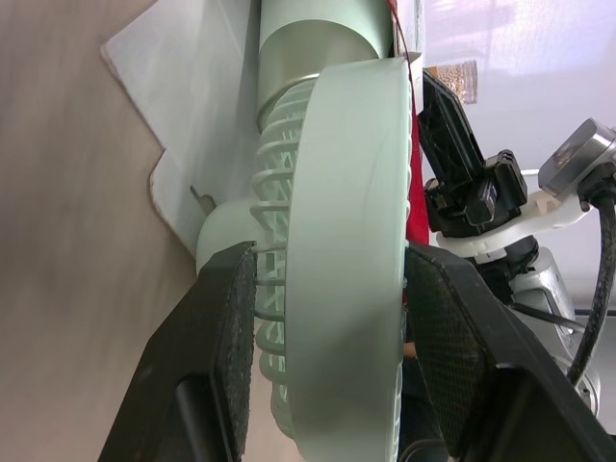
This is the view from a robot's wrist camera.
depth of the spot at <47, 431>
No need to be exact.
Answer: Seen from the camera, the spot at <47, 431> lies at a depth of 9 centimeters.
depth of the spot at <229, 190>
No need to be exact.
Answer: Seen from the camera, the spot at <229, 190> lies at a depth of 17 centimeters.
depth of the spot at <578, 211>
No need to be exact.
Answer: Seen from the camera, the spot at <578, 211> lies at a depth of 20 centimeters.
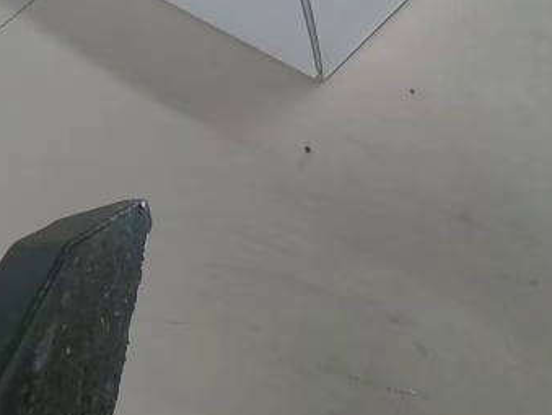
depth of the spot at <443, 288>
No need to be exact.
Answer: Seen from the camera, the spot at <443, 288> lies at a depth of 17 centimeters.
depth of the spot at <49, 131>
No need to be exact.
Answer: Seen from the camera, the spot at <49, 131> lies at a depth of 24 centimeters.
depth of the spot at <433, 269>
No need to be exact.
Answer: Seen from the camera, the spot at <433, 269> lies at a depth of 17 centimeters.
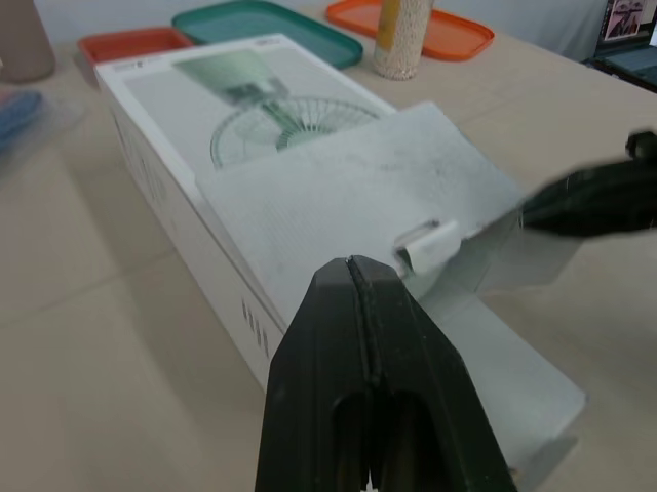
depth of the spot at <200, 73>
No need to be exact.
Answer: Seen from the camera, the spot at <200, 73> lies at a depth of 27 centimeters.
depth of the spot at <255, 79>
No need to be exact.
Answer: Seen from the camera, the spot at <255, 79> lies at a depth of 27 centimeters.
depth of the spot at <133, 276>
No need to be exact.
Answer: Seen from the camera, the spot at <133, 276> lies at a depth of 25 centimeters.
